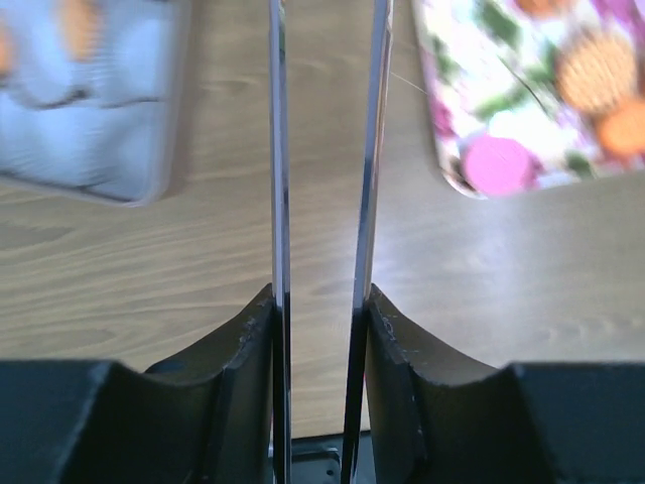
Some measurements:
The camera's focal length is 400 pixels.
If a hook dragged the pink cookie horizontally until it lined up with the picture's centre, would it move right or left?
left

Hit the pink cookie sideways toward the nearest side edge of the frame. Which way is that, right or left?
right

